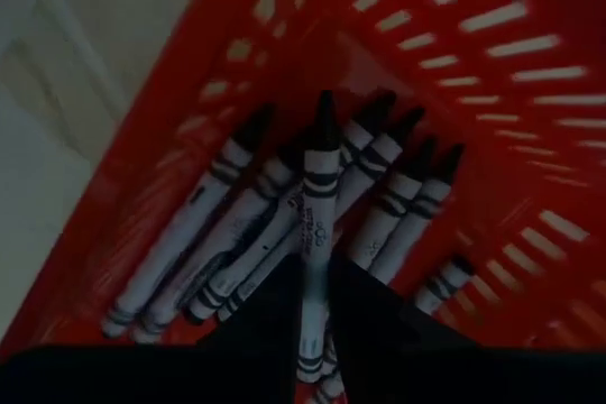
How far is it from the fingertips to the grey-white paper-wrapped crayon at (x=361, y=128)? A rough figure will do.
That's about 4 cm.
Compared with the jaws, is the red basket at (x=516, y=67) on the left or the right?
I'm going with right.
